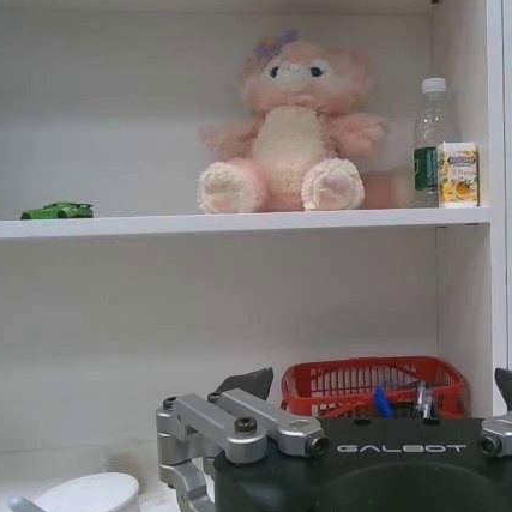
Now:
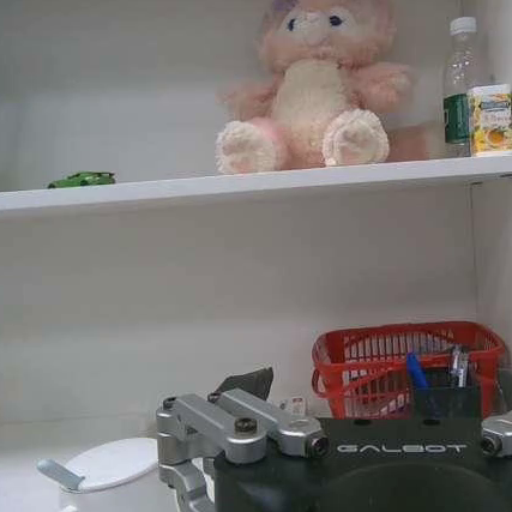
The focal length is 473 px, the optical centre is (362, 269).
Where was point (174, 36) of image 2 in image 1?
[156, 72]
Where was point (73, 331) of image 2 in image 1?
[32, 359]
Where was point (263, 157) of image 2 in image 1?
[243, 197]
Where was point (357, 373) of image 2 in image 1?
[326, 407]
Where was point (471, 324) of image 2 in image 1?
[434, 359]
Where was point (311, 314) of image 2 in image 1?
[279, 347]
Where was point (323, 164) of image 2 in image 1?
[301, 207]
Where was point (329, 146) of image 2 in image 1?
[308, 191]
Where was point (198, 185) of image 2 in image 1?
[181, 222]
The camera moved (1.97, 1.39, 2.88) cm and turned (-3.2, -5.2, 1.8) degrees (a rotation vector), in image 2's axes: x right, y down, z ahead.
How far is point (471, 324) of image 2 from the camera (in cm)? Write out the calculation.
Same point in image 1: (434, 359)
Lens distortion: small
Corrected for the turn = (434, 359) rotated by (3.2, 5.2, -1.8) degrees = (480, 330)
Parallax in x = 480 - 471 = 9 px, too small to triangulate
Depth ≈ 71.8 cm
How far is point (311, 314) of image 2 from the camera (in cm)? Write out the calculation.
Same point in image 1: (279, 347)
Lens distortion: small
Corrected for the turn = (279, 347) rotated by (3.2, 5.2, -1.8) degrees = (325, 321)
Parallax in x = 325 - 311 = 14 px
Pixels from centre = 325 - 362 = -37 px
Depth = (focal length · move right - pixels from centre · move ahead) / parallax = (473 · 1.97 - (-37) · 2.88) / 14 = (931.81 - (-106.56)) / 14 = 1038.37 / 14 = 74.2 cm
